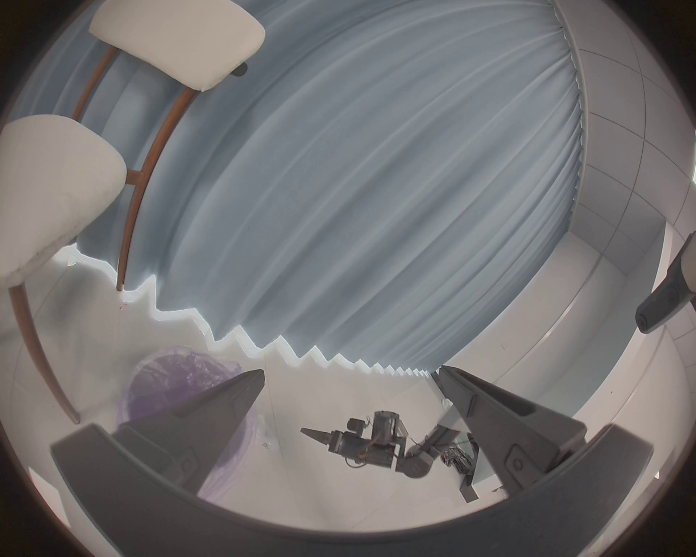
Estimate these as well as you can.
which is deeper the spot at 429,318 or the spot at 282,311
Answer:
the spot at 429,318
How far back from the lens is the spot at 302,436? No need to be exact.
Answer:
535 millimetres
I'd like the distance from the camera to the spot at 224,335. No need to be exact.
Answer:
558 millimetres
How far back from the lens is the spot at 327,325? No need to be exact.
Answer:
751 millimetres
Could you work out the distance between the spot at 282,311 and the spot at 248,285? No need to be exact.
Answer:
173 millimetres
